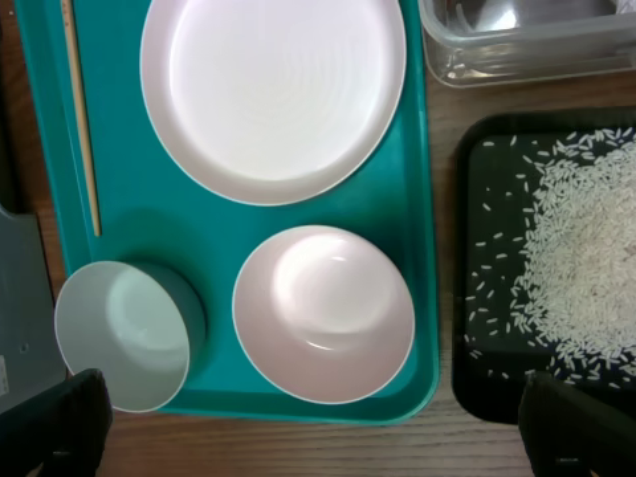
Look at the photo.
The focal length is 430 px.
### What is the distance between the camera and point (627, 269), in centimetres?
Close to 26.2 cm.

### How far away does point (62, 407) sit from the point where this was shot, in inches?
The depth is 3.1 in.

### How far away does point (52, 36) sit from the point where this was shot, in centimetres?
I'd say 34.1 cm.

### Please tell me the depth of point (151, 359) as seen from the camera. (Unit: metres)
Depth: 0.365 m.

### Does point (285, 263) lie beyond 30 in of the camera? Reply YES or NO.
NO

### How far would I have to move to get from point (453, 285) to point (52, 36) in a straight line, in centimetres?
I'd say 36.8 cm.

